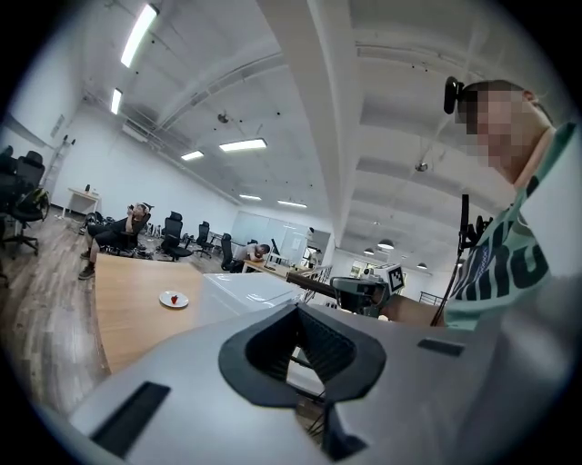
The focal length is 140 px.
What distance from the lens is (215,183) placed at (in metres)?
5.24

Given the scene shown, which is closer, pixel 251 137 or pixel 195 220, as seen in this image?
pixel 251 137

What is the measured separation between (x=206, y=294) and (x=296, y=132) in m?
3.34

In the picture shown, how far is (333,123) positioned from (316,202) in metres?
5.22

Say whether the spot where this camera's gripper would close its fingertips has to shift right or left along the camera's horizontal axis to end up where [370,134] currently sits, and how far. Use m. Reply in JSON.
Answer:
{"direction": "right", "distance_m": 1.472}

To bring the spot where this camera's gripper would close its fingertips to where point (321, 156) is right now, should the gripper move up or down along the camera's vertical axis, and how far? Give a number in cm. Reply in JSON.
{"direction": "up", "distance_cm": 81.9}

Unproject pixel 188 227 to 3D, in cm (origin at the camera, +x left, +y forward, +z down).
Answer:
(436.0, 493.8, -28.4)

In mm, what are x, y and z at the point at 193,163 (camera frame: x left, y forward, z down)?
(3756, 4162, -2695)

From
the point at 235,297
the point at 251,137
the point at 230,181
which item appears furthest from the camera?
the point at 230,181

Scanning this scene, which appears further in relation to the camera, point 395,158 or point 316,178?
point 316,178

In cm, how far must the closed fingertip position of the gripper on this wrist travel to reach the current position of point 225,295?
40.3

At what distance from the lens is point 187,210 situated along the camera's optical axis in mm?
4773

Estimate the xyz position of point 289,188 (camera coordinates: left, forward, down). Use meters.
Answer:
(0.141, 5.670, -1.958)

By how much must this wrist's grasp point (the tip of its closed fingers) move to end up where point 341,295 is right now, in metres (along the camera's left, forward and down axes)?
(-0.118, 0.218, 0.106)

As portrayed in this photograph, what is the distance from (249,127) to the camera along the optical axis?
9.010ft

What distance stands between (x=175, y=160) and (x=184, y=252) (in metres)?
3.69

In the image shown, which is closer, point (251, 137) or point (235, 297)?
point (235, 297)

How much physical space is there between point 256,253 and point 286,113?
292.2 cm

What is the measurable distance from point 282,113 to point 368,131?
1.70 m

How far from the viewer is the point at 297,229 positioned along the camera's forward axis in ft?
19.71

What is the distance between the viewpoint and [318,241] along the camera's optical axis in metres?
5.78

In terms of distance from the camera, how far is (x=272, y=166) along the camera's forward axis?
4364 mm

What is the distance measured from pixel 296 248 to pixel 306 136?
13.898 ft

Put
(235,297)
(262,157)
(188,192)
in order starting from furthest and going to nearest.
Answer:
1. (188,192)
2. (262,157)
3. (235,297)

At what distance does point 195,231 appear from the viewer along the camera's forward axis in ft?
17.25

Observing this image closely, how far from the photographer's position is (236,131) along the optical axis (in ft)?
9.63

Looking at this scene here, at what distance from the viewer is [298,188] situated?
5448mm
